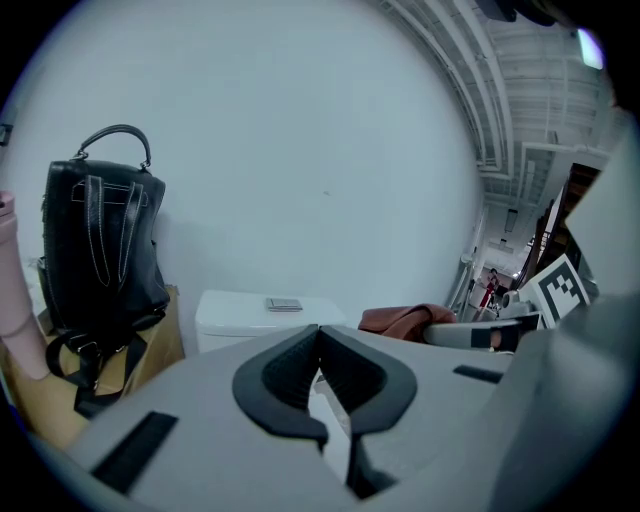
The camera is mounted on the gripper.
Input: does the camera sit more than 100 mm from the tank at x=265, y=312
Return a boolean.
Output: True
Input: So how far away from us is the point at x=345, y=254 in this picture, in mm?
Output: 581 mm.
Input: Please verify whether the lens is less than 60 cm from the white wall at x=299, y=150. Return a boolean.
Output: True
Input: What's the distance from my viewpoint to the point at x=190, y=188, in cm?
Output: 30 cm.
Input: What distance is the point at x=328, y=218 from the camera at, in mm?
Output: 505 mm.
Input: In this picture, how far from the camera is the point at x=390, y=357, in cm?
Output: 6 cm.
